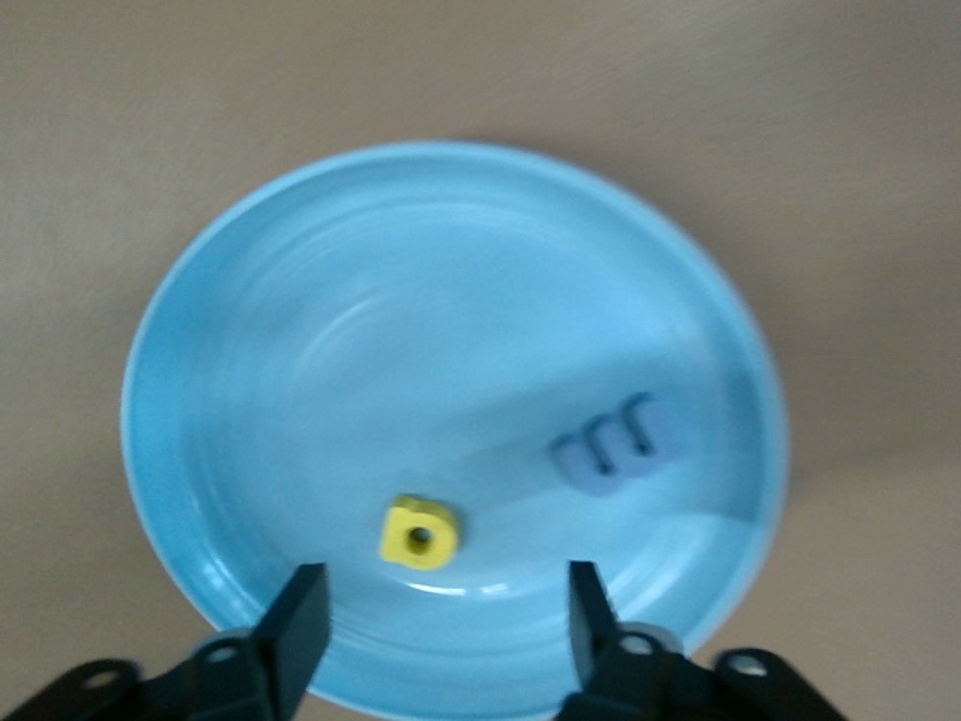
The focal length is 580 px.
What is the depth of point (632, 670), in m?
0.10
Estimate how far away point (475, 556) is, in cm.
20.8
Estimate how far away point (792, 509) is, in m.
0.20
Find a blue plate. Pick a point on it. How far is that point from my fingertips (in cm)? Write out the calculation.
Where the fingertips would meet: pixel (448, 587), depth ≈ 16.4 cm
Blue plate: pixel (409, 314), depth ≈ 17.8 cm
Ahead = object depth - fingertip depth = 17.8 - 16.4 = 1.4 cm
Right of the fingertips ≈ -1.3 cm
Down from the fingertips ≈ -7.8 cm
Distance = √(ahead² + right² + down²) = √(1.4² + (-1.3)² + (-7.8)²) = 8.0 cm
